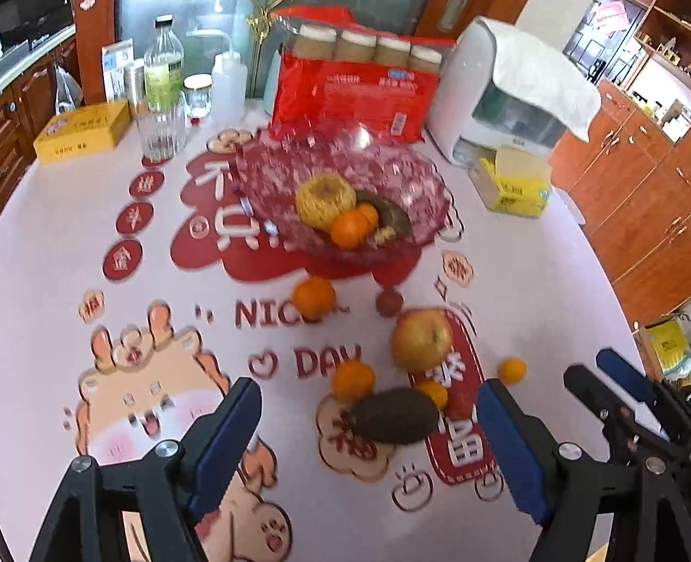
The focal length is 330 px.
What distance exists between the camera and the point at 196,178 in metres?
0.422

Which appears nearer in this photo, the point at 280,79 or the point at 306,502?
the point at 306,502

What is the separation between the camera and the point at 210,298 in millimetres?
331

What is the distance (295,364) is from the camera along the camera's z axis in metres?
0.315

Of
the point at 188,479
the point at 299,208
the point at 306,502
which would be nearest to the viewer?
the point at 188,479

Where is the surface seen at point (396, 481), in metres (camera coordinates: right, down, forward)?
(0.046, 0.190, 0.269)

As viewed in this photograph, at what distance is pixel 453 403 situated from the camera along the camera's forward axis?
0.319 meters

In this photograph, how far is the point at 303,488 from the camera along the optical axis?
25.0 centimetres

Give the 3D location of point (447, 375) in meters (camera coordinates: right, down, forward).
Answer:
(0.112, 0.105, 0.344)

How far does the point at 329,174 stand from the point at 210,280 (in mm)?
185

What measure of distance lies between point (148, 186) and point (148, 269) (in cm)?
14.9

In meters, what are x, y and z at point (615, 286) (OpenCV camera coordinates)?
(1.598, 0.008, 1.473)

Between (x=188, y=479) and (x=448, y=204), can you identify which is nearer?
(x=188, y=479)

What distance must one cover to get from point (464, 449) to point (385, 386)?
11.1 centimetres

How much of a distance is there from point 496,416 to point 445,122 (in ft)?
1.926

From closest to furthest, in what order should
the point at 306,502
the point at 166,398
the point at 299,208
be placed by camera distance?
the point at 306,502 < the point at 166,398 < the point at 299,208

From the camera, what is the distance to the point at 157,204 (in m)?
0.383

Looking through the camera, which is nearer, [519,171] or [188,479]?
[188,479]

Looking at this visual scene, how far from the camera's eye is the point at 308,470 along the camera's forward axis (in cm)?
26.1

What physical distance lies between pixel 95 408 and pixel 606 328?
2.483 ft

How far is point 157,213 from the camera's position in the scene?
1.232 feet

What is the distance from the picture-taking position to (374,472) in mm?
271

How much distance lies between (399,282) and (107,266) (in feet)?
1.188
